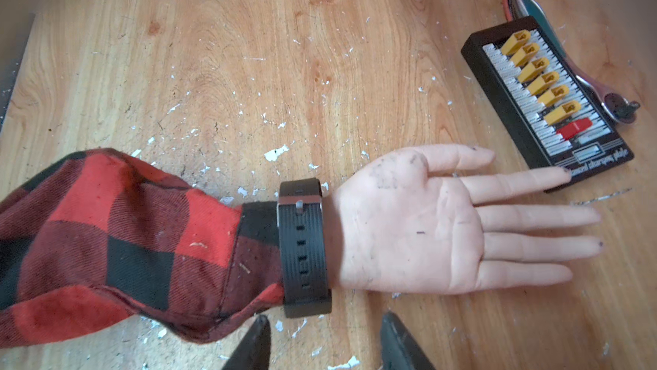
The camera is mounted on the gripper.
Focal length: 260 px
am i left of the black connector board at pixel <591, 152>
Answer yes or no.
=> yes
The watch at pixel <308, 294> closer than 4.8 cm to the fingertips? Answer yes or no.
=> yes
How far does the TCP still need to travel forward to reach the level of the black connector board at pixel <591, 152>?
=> roughly 127 mm
